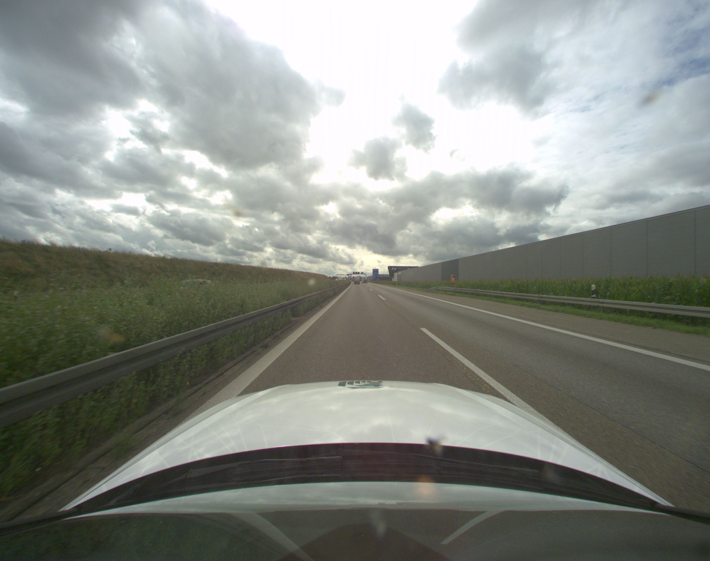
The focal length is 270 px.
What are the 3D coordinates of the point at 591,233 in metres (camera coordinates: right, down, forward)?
(57.65, -11.29, 65.88)

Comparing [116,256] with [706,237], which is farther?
[706,237]

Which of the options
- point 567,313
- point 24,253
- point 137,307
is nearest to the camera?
point 137,307

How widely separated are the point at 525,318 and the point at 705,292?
6555 mm

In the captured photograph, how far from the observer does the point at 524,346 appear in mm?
6014

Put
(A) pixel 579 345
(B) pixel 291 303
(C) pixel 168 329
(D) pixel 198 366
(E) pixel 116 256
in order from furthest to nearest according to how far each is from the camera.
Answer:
(E) pixel 116 256
(B) pixel 291 303
(A) pixel 579 345
(D) pixel 198 366
(C) pixel 168 329

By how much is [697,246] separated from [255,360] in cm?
7233

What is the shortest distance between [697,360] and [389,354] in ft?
18.1

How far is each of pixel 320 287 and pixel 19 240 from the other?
2616cm

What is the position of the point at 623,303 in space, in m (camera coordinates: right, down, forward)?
(11.03, 0.93, 11.09)

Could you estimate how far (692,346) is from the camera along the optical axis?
6.02 metres

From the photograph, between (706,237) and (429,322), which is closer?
(429,322)

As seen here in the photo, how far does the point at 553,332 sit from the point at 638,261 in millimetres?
70520

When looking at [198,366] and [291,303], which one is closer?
[198,366]

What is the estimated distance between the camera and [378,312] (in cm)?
1262

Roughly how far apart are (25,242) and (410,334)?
106 ft

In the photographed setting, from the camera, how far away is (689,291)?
1051 centimetres

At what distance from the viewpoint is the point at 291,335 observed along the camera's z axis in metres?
7.60

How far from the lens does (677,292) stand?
11.4 m

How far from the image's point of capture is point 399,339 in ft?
22.3

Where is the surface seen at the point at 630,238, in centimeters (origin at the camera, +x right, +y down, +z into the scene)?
(5766, -868, 5641)

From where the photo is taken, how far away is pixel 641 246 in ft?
178

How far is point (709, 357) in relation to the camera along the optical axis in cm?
503
